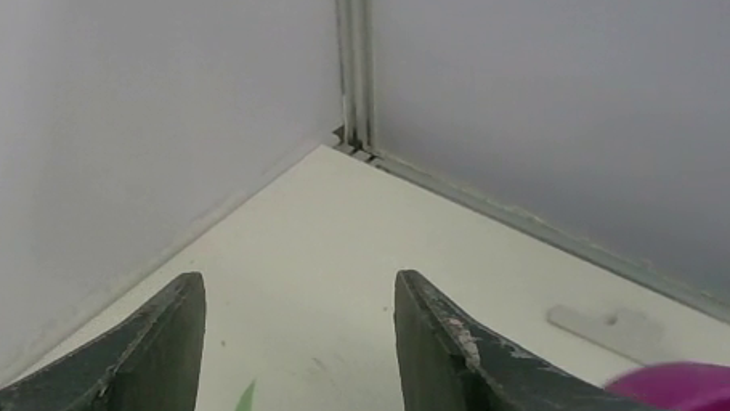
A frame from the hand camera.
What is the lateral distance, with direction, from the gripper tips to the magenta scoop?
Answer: Roughly 82 mm right for the magenta scoop.
